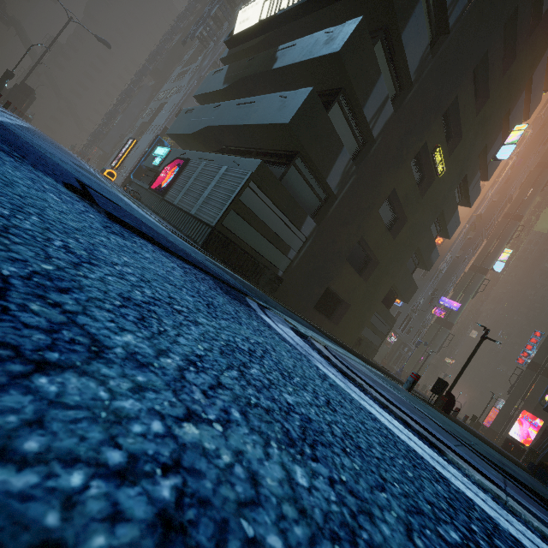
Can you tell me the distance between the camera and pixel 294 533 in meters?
0.48

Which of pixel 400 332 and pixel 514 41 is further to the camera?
pixel 400 332

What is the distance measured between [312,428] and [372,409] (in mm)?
1280

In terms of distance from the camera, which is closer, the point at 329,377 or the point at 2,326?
the point at 2,326

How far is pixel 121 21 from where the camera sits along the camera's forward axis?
245 ft

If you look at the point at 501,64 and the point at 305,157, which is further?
the point at 501,64

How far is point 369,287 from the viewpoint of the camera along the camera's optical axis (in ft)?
53.7

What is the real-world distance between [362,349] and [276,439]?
777 inches

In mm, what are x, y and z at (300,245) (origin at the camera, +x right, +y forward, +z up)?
(1104, 11586, 1213)

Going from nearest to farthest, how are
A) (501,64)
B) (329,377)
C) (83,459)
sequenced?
(83,459) → (329,377) → (501,64)

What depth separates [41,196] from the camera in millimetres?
1617

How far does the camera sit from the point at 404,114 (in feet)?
40.6

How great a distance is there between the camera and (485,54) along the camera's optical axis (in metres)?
14.7

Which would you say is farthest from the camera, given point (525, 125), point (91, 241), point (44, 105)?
point (44, 105)

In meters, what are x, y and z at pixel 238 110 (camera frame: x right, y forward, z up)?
(-1.56, 12.03, 7.20)

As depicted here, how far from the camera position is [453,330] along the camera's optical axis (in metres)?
60.4

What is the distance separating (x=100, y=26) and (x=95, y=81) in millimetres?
13305

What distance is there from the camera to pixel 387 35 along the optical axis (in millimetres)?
10719

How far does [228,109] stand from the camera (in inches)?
505

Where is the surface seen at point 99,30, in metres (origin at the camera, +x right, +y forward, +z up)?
(-46.38, 72.94, 64.85)

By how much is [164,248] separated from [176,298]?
184cm

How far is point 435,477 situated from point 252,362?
1.13 metres

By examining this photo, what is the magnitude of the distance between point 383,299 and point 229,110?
588 inches
